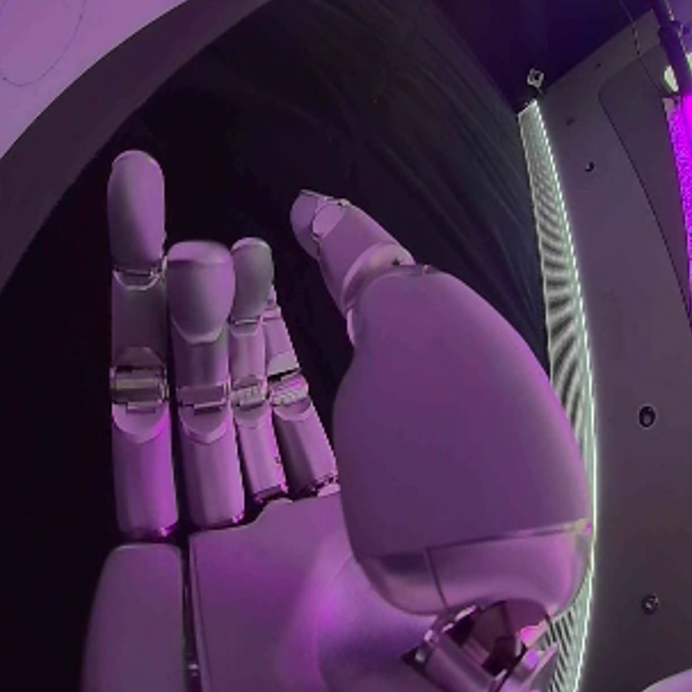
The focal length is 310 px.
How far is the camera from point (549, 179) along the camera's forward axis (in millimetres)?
1960

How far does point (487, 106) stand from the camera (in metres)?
1.88

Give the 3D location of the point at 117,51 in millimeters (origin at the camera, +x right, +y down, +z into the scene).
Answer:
(-173, -173, 148)

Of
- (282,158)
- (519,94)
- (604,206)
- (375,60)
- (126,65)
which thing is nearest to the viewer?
(126,65)

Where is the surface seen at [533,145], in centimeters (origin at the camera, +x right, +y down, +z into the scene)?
(167.5, -139.9, 219.0)

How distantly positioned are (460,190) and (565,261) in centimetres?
99.1

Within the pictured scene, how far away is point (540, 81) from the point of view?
2098 millimetres

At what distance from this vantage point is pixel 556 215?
1837 mm

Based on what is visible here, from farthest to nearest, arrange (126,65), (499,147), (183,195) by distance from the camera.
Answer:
(499,147)
(183,195)
(126,65)

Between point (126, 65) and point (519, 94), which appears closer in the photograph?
point (126, 65)

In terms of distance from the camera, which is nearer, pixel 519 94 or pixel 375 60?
pixel 375 60

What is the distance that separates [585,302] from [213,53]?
6.633 feet

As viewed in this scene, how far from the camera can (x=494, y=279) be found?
1.35 m

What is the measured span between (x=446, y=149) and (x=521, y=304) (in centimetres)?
77.4

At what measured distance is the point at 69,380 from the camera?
32.8cm

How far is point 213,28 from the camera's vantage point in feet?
0.87

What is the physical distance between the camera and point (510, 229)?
1.61 metres

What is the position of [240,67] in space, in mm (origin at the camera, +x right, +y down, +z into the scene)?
(-305, -637, 707)

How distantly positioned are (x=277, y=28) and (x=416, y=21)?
1.21 metres

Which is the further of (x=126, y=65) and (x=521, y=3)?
(x=521, y=3)

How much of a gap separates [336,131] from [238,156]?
36.9 cm

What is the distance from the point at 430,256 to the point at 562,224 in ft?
4.84

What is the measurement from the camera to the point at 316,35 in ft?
2.98
